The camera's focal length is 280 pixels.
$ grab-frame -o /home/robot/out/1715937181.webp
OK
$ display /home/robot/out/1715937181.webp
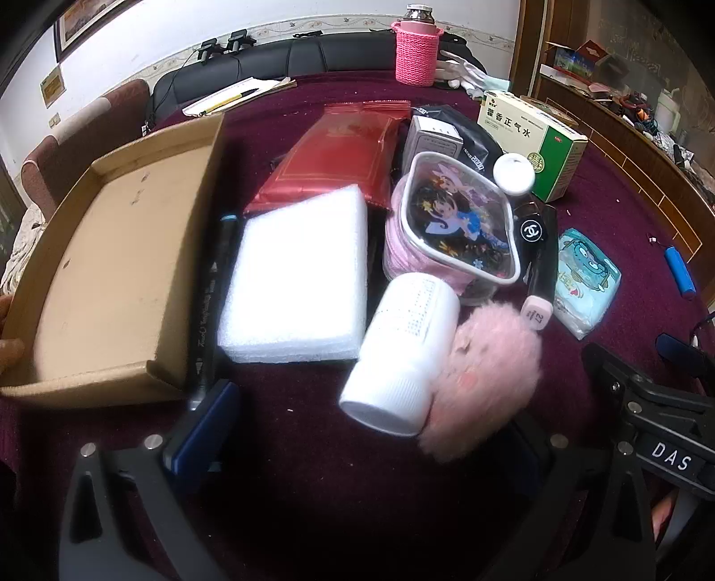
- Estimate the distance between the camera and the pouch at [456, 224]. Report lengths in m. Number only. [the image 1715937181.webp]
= 0.128
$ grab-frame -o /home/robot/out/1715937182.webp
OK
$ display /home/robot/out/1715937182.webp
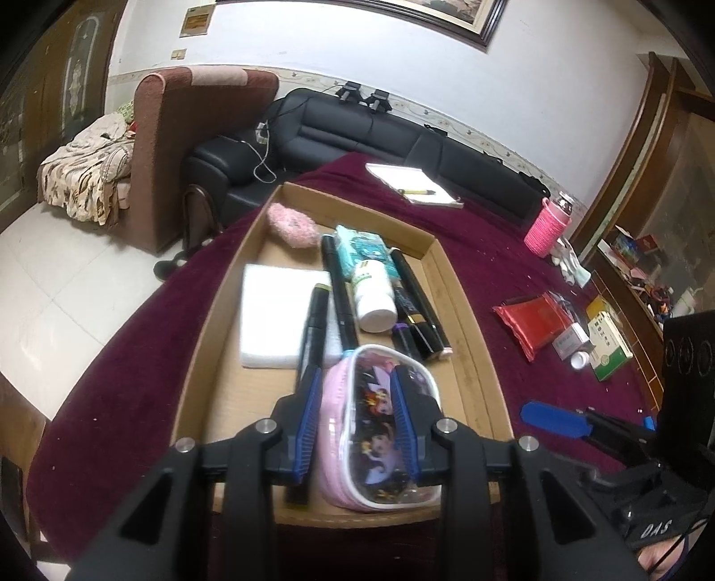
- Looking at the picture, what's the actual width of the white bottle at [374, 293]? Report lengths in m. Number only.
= 0.033
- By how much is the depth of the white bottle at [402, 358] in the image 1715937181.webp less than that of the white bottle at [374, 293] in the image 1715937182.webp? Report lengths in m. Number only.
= 0.124
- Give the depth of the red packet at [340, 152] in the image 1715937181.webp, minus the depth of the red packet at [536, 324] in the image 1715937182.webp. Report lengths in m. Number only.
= -0.151
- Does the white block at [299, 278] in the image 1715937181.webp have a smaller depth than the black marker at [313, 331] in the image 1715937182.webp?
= Yep.
